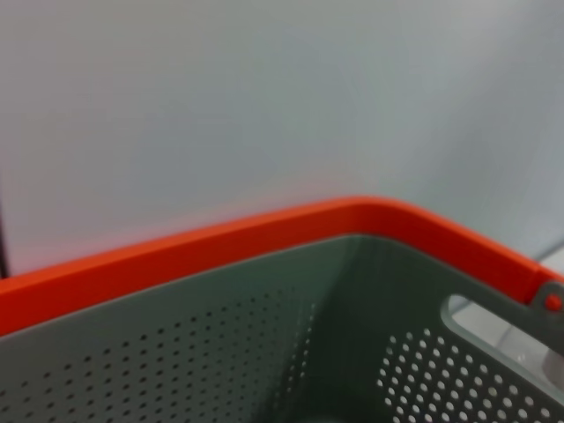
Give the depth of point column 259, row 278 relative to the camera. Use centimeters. Depth: 32.2 centimeters.
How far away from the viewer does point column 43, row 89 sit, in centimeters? It's about 20.5 centimeters away.
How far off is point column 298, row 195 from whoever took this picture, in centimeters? Its depth is about 33.3 centimeters.
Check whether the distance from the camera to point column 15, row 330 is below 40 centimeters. yep
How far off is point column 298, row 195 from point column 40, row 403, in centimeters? Straight line: 17.9 centimeters.
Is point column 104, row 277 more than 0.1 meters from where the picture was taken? yep
